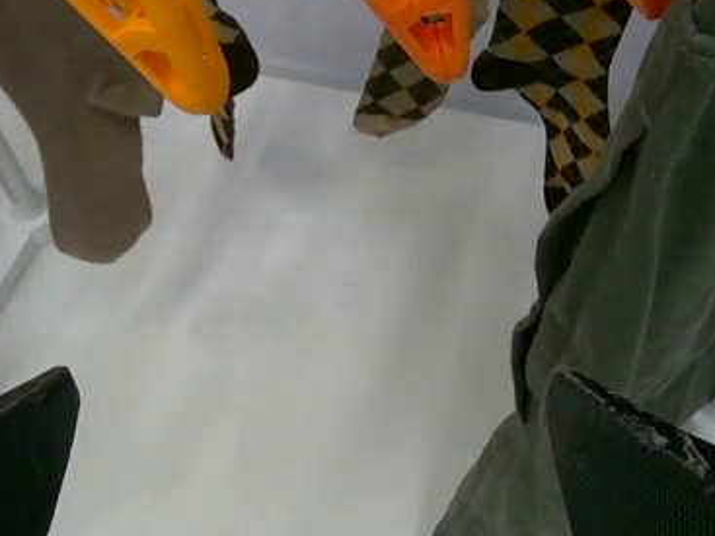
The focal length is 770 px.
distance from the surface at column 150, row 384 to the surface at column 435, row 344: 240 mm
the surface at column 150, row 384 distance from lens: 631 mm
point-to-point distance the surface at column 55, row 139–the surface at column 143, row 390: 236 mm
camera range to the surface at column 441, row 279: 682 mm
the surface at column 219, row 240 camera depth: 721 mm
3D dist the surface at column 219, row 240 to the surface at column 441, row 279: 212 mm
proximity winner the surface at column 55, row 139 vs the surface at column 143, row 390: the surface at column 55, row 139
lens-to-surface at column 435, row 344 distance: 642 mm
